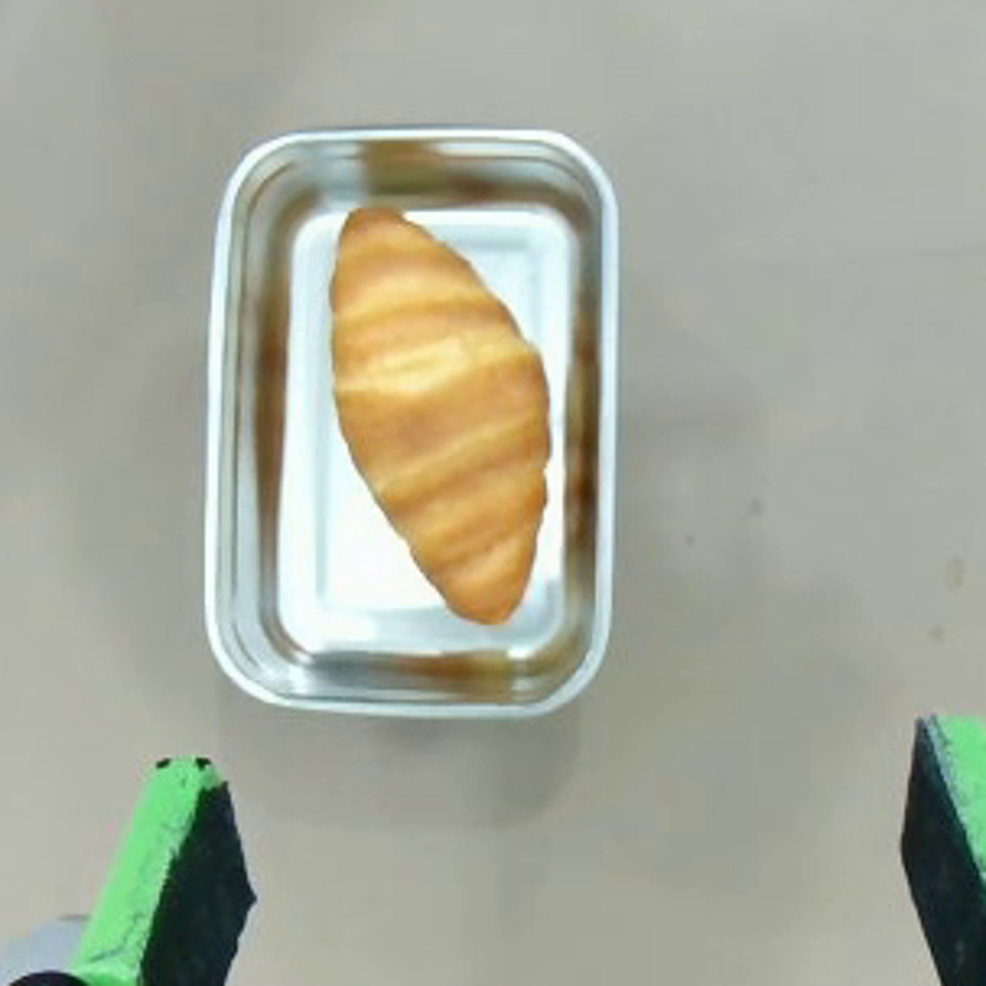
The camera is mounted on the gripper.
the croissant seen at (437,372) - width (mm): 67
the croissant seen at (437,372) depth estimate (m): 0.37
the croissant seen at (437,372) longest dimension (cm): 12
